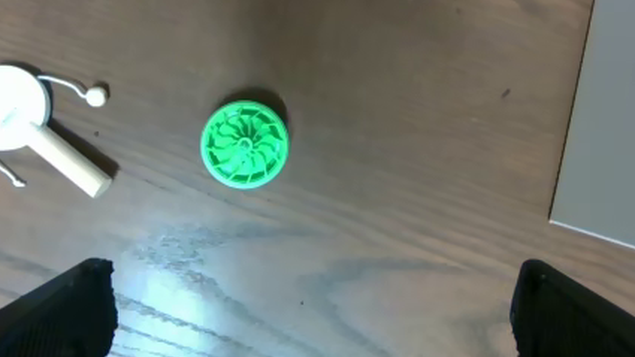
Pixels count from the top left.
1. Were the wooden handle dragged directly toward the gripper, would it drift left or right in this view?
Right
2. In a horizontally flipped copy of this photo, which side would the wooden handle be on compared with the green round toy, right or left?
Right
